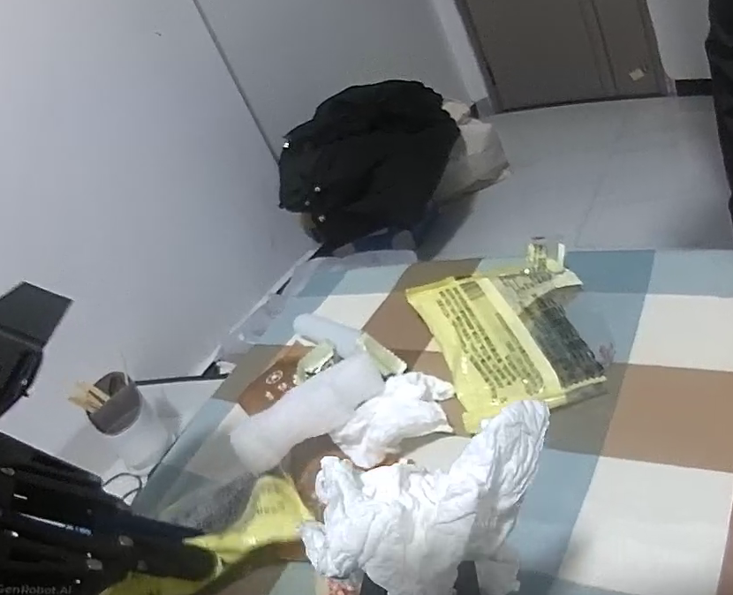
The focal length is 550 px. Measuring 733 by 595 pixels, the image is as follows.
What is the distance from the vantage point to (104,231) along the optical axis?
3.466 feet

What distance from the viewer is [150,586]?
211mm

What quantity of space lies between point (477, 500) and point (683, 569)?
103 mm

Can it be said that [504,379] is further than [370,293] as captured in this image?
No

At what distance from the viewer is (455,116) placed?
1.561m

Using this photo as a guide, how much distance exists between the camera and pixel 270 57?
1450 millimetres

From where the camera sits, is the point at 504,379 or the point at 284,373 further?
the point at 284,373

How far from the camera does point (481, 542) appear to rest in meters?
0.115

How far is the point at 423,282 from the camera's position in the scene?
1.301 feet

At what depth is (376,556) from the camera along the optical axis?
11.1 centimetres

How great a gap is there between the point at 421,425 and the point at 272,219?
1.240m

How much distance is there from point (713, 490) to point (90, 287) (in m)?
1.110

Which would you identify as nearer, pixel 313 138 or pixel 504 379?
pixel 504 379

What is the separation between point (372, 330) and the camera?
370mm

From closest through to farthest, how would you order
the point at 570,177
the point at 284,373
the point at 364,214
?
the point at 284,373, the point at 364,214, the point at 570,177

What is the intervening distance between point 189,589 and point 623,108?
227.8cm

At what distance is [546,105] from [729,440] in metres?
2.448

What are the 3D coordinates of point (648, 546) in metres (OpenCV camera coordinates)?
(0.105, 0.088, 0.166)

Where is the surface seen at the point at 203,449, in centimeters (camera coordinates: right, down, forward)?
(-10.9, 9.6, 33.8)

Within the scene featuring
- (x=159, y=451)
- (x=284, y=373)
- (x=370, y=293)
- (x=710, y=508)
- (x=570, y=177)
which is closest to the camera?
(x=710, y=508)

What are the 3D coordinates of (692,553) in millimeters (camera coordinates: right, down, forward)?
(118, 87, 154)

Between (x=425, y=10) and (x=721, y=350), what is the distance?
2.345 m

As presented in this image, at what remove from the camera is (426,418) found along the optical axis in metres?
0.257
